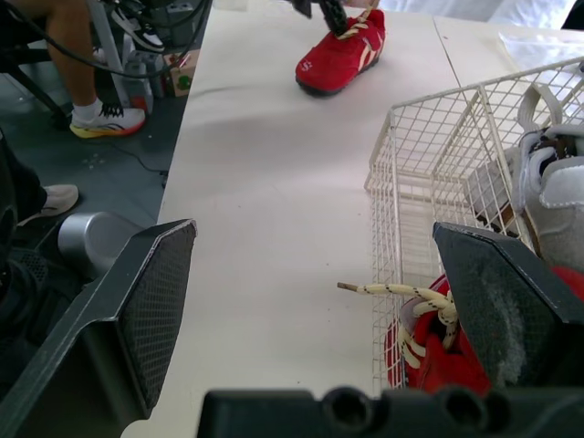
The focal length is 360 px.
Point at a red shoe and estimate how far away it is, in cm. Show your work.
Location: (339, 58)
Edges: (329, 32), (360, 73)
Size in the image = √((360 − 329)² + (73 − 32)²) = 51 px
True size ≈ 6.8 cm
Distance = focal length × true size ÷ size in the image = 360 × 6.8 ÷ 51 = 48.0 cm
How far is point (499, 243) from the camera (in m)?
0.077
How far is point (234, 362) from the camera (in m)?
0.282
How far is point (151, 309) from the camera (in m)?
0.070
